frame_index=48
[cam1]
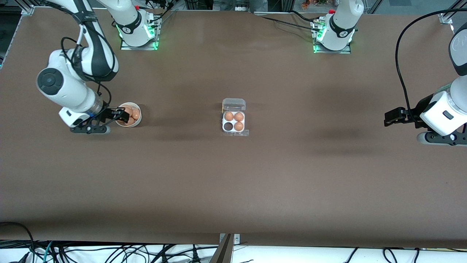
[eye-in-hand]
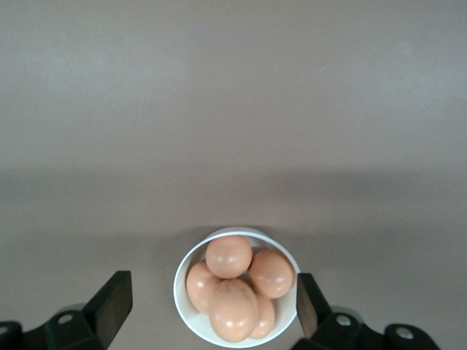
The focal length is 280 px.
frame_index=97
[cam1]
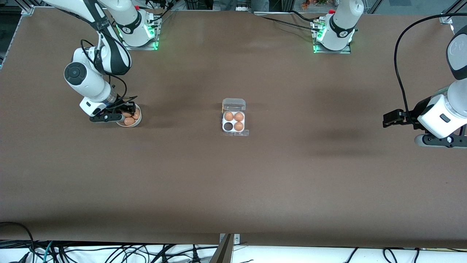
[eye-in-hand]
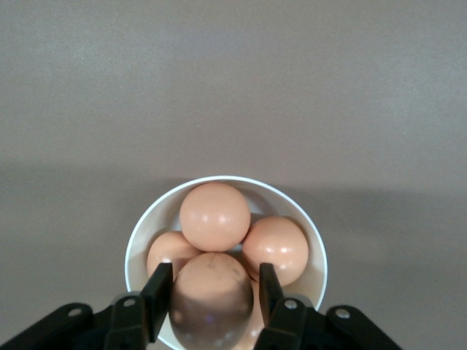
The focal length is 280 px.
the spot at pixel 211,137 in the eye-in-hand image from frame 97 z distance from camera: 0.195 meters
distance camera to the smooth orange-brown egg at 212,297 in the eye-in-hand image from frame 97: 0.130 meters
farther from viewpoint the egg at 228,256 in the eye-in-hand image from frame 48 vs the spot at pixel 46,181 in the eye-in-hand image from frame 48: the spot at pixel 46,181 in the eye-in-hand image from frame 48
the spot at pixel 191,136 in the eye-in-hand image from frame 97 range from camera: 0.195 meters
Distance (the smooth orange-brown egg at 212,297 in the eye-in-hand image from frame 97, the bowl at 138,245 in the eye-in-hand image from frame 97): 0.063 meters
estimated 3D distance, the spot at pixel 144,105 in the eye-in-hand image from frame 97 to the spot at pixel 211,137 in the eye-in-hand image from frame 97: 0.050 meters
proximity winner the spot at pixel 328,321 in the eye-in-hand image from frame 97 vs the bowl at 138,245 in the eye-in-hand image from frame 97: the spot at pixel 328,321 in the eye-in-hand image from frame 97
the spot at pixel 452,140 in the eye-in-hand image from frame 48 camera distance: 0.276 meters
